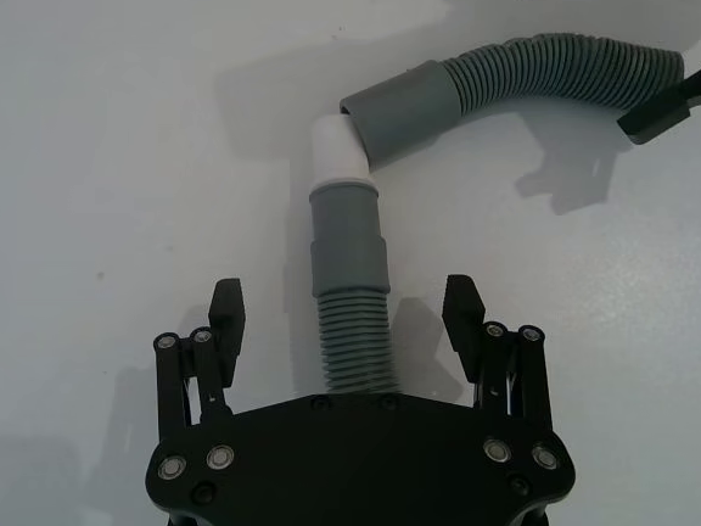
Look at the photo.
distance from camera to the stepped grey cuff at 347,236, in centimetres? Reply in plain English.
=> The depth of the stepped grey cuff at 347,236 is 12.8 centimetres.
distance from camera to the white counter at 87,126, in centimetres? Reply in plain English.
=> The depth of the white counter at 87,126 is 15.5 centimetres.
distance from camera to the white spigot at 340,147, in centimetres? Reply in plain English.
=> The depth of the white spigot at 340,147 is 14.3 centimetres.
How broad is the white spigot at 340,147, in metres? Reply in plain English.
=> In reality, the white spigot at 340,147 is 0.016 metres wide.
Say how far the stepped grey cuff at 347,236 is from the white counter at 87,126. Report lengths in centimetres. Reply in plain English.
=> The white counter at 87,126 lies at a distance from the stepped grey cuff at 347,236 of about 9.5 centimetres.
